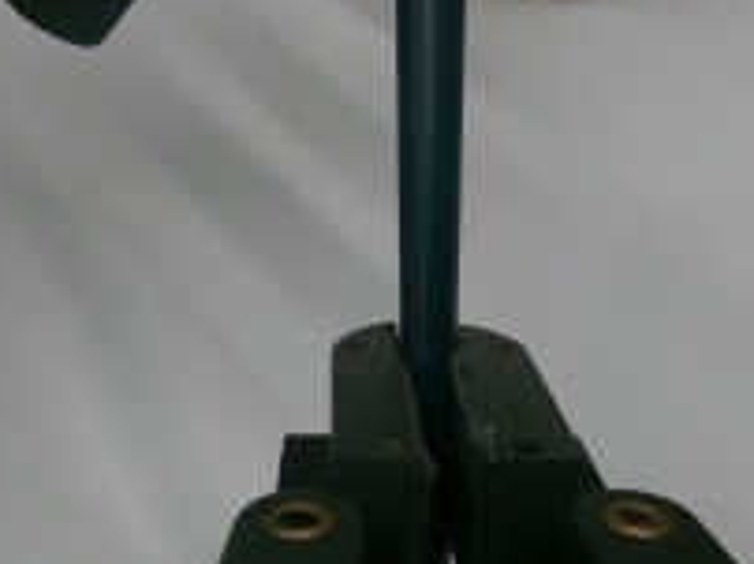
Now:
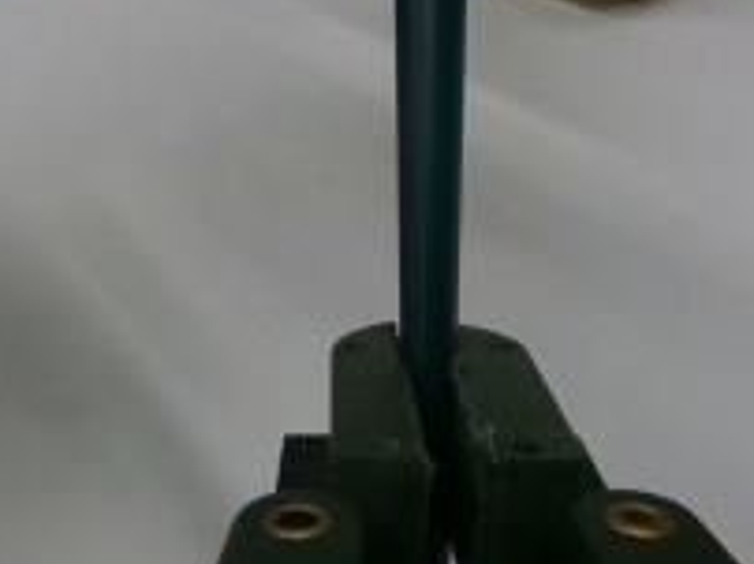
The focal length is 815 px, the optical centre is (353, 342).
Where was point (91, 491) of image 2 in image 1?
[15, 405]
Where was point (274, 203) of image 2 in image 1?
[213, 150]
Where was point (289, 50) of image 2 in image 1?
[243, 0]
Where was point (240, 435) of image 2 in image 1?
[159, 364]
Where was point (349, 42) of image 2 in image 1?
out of view
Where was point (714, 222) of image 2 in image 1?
[613, 204]
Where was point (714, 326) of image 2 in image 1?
[597, 299]
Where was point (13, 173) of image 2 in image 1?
out of view
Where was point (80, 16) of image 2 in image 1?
out of view
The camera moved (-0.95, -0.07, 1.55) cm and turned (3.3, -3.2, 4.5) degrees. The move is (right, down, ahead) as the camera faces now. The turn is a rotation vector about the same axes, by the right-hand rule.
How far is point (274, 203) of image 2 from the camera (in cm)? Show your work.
Same point in image 1: (213, 150)
Lens distortion: small
With the camera's turn undone = (213, 150) rotated by (-3.3, 3.2, -4.5) degrees = (248, 210)
Shift in x = 248 - 274 = -26 px
Pixels from centre = 248 - 353 = -105 px
Depth = (focal length * move right - pixels from centre * move ahead) / shift = (815 * (-0.95) - (-105) * 1.55) / (-26) = (-774.25 - (-162.75)) / (-26) = -611.5 / (-26) = 23.5 cm
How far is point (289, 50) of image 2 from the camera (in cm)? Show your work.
Same point in image 1: (243, 0)
Lens distortion: small
With the camera's turn undone = (243, 0) rotated by (-3.3, 3.2, -4.5) degrees = (267, 64)
Shift in x = 267 - 289 = -22 px
Pixels from centre = 267 - 353 = -86 px
Depth = (focal length * move right - pixels from centre * move ahead) / shift = (815 * (-0.95) - (-86) * 1.55) / (-22) = (-774.25 - (-133.3)) / (-22) = -640.95 / (-22) = 29.1 cm
